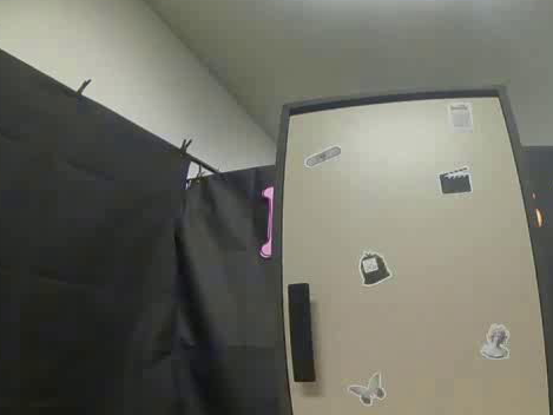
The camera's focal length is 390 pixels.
what is distance of the black vertical handle at column 301, row 333 to the camera
Round it. Say it as you would aloud.
Answer: forty-eight centimetres
depth from camera for the tall beige cabinet at column 416, row 323
Round it. Say it as you would aloud.
Answer: forty-three centimetres
how about the spot at pixel column 219, row 250, is it farther than 260 centimetres from the camera
Write 1 for yes and 0 for no.
Answer: 0
For this image, determine the depth of the spot at pixel column 432, row 403. Round it. Say it as you would aloud.
Answer: thirty-eight centimetres
What's the camera depth reading for the spot at pixel column 366, row 199? Round it. Say it as you would aloud.
Answer: fifty-two centimetres
If I drew a straight line from the tall beige cabinet at column 416, row 323 to the black vertical handle at column 301, row 333, how long would it be? Round it. Say it as you would aloud.
Answer: fifteen centimetres
Tell me how far into the scene the spot at pixel column 317, row 120 sits, measured from the camera. Round it. Say it as you would aloud.
Answer: sixty-one centimetres
Estimate how far from the lens the spot at pixel column 521, row 53 is. Round it. Say it as you would aloud.
Answer: two hundred eleven centimetres
